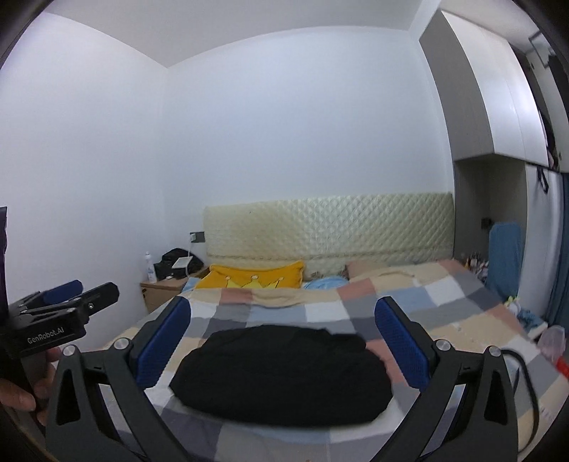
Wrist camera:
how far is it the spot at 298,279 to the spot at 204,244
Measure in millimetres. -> About 842mm, straight-line.
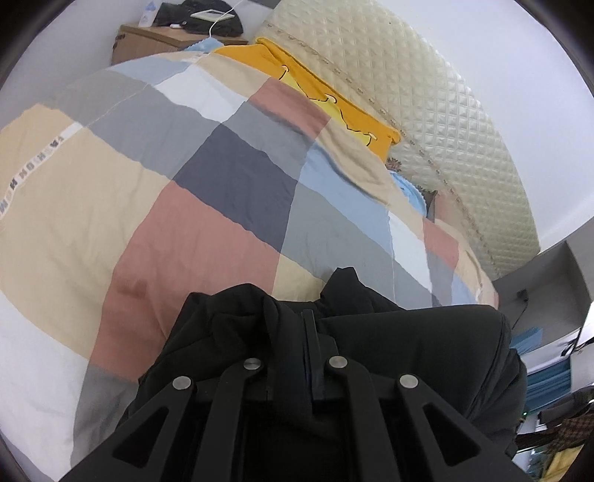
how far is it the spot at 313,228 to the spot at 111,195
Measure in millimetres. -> About 297mm, straight-line.
